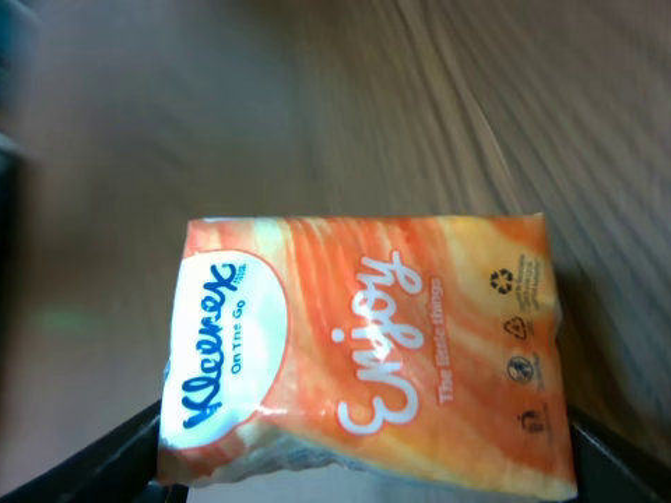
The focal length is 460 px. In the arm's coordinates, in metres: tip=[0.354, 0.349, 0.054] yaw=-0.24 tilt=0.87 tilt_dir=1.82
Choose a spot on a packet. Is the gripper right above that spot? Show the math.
Packet: at (364, 356)
Going straight down, the gripper lands at: (361, 416)
Error right in the image: about 0.011 m
Error up in the image: about 0.011 m
Image right, in the arm's axes = (cos(yaw), sin(yaw)) = (cos(-0.24), sin(-0.24)) = (0.971, -0.238)
Image up, in the arm's axes = (-sin(yaw), cos(yaw)) = (0.238, 0.971)
Move = error right * image right + error up * image up = 0.011 * (0.971, -0.238) + 0.011 * (0.238, 0.971) = (0.013, 0.008) m
Goal = tip + move = (0.354, 0.349) + (0.013, 0.008) = (0.367, 0.357) m
Distance to move = sqrt(0.013^2 + 0.008^2) = 0.015 m
Lined up (within 0.02 m)? 0.015 < 0.02, so yes
